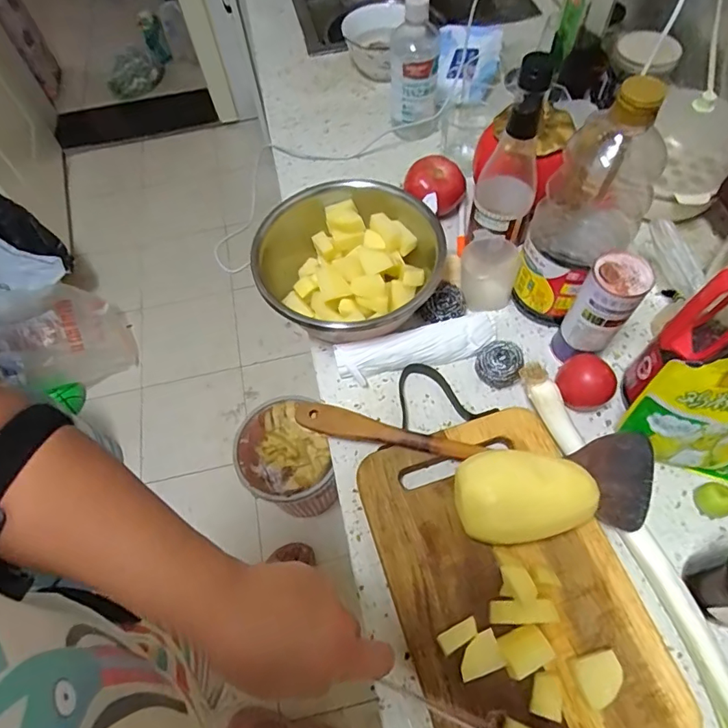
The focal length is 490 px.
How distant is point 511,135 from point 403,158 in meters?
0.296

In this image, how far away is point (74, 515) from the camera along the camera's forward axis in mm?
262

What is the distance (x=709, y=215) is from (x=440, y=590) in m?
0.612

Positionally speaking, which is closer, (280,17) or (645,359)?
(645,359)

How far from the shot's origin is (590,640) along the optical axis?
0.409 m

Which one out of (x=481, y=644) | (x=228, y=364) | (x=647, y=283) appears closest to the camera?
(x=481, y=644)

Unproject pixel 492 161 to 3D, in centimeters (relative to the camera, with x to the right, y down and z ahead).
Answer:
(14.6, -23.0, 55.3)

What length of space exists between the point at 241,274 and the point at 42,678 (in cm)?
149.6

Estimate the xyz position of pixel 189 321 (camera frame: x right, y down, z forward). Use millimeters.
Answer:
(-570, -139, 1592)

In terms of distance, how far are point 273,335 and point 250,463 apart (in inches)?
22.30

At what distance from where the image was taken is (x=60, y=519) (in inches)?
10.21

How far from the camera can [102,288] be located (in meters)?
1.613

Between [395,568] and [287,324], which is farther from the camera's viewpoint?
[287,324]

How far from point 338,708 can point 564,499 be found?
3.166 ft

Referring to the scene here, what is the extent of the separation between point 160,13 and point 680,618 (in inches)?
95.58

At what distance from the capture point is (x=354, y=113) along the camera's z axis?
807 mm

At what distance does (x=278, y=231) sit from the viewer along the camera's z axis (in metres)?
0.613

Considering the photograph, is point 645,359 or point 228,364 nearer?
point 645,359

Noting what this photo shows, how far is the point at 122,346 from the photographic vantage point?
1523mm

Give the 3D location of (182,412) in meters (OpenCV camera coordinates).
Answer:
(-0.526, 0.140, 1.413)

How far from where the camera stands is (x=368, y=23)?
2.669 ft

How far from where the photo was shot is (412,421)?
52.8 cm

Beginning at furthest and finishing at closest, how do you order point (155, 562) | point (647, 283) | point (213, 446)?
point (213, 446) → point (647, 283) → point (155, 562)
